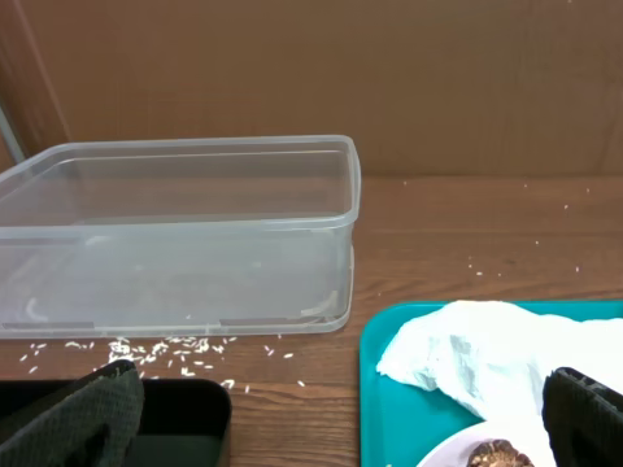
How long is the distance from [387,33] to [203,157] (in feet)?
0.897

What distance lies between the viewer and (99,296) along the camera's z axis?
34.1 centimetres

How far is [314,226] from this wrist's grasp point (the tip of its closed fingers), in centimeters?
19.8

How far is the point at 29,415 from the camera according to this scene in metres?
0.069

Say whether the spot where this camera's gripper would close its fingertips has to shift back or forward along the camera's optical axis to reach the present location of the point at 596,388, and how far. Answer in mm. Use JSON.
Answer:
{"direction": "back", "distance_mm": 20}

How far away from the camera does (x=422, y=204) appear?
0.523m

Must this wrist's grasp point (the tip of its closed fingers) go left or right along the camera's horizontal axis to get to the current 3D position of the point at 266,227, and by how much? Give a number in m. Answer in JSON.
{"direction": "left", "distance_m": 0.037}

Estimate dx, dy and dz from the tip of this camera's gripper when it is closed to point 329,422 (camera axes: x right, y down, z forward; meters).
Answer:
(0.005, 0.087, 0.175)

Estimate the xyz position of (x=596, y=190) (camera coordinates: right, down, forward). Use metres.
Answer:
(0.378, -0.058, 0.526)

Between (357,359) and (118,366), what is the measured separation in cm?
24.4

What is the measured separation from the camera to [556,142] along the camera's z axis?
550 millimetres

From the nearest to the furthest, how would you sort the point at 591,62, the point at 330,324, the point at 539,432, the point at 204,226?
the point at 539,432, the point at 204,226, the point at 330,324, the point at 591,62

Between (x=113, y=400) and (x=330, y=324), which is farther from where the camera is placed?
(x=330, y=324)

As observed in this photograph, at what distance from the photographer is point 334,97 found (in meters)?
0.564

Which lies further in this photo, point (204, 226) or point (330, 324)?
point (330, 324)

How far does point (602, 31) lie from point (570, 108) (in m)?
0.093

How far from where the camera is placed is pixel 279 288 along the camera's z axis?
329mm

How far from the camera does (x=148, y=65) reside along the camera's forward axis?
578 mm

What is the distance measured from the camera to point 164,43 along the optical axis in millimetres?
559

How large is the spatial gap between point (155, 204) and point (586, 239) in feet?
1.556

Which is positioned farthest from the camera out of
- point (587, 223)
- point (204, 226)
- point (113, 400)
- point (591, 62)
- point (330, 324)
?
point (591, 62)

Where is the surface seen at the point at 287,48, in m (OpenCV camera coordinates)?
(-0.030, -0.236, 0.540)

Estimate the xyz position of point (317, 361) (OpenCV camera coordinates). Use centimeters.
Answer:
(0.5, 9.5, 31.5)

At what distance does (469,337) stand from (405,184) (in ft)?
1.124

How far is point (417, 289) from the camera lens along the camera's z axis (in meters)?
0.379

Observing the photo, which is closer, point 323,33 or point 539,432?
point 539,432

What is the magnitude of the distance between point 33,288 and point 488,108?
53.4 centimetres
